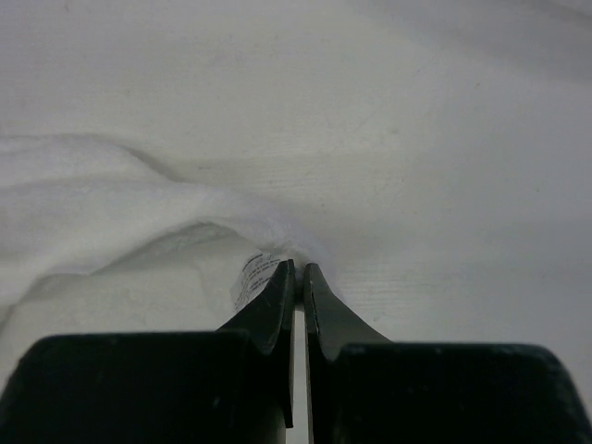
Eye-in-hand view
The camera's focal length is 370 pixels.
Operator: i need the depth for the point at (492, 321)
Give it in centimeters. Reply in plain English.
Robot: The point at (492, 321) has a depth from the camera of 29.7 centimeters.
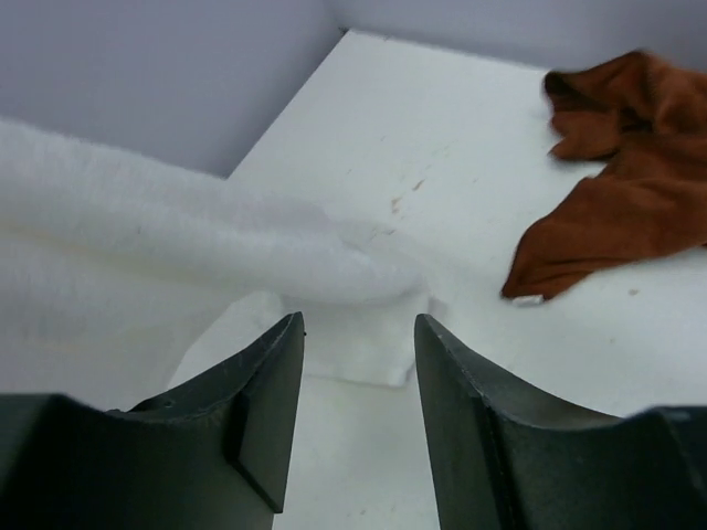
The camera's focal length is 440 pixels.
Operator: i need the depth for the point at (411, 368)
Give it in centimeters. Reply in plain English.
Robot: The point at (411, 368) has a depth from the camera of 43.4 centimeters.
